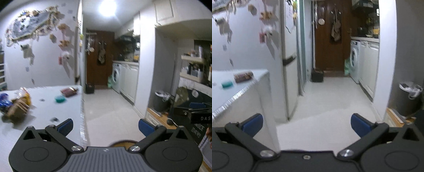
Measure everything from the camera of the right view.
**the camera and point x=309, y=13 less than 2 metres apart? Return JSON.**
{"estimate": false}

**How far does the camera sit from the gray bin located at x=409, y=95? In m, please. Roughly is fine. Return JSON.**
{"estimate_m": 1.0}

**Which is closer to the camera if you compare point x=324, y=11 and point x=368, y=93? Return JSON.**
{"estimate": "point x=368, y=93"}

